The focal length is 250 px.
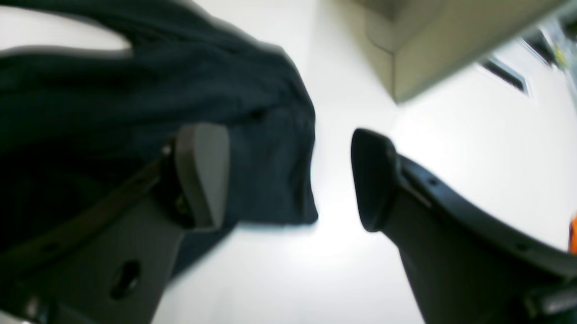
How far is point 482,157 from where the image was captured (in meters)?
0.452

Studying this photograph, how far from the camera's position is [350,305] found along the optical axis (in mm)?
258

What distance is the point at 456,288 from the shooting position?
60 millimetres

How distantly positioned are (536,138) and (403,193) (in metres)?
0.758

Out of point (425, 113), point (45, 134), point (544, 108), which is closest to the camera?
point (45, 134)

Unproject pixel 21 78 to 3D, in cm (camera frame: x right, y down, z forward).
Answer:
(-21.6, -6.7, 19.5)

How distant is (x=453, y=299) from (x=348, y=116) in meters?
0.298

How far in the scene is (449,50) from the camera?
0.313 m

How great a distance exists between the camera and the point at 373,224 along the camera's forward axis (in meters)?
0.088

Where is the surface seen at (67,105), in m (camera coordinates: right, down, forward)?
(-0.184, -0.047, 0.202)

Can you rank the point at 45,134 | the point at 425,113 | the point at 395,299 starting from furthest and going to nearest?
the point at 425,113 > the point at 395,299 > the point at 45,134

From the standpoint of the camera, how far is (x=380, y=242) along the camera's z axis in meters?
0.297

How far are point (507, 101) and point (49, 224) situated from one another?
2.685ft

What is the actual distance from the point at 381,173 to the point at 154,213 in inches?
2.85

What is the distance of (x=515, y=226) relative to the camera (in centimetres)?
43.3

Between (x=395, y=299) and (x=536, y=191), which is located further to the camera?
(x=536, y=191)

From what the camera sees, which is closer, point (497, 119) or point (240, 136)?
point (240, 136)

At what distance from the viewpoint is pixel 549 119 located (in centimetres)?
65.6

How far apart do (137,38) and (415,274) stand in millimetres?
303

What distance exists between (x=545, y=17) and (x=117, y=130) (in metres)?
0.408

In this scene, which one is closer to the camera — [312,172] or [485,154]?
[312,172]

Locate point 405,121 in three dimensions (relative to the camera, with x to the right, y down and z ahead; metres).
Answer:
(0.183, -0.065, 0.389)

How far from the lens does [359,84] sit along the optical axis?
0.372 m
